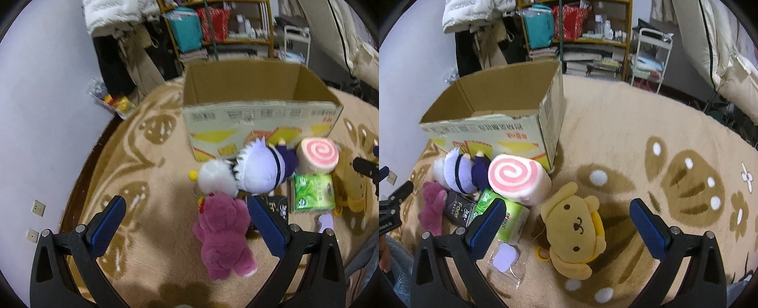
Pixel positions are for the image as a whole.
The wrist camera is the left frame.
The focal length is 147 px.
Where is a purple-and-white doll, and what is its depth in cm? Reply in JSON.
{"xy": [263, 166], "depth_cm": 16.4}
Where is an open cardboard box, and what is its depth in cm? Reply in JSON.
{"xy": [260, 118], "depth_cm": 15.8}
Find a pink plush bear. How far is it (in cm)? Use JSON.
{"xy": [225, 237], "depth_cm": 13.7}
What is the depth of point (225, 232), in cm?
14.2
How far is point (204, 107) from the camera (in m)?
0.150
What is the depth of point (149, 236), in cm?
19.4
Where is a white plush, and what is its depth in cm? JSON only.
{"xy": [216, 178], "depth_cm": 18.1}
